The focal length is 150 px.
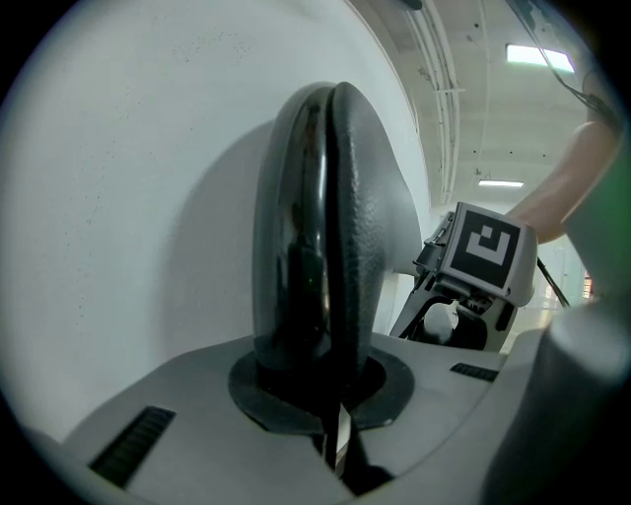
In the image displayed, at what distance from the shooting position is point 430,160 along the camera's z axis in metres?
2.611
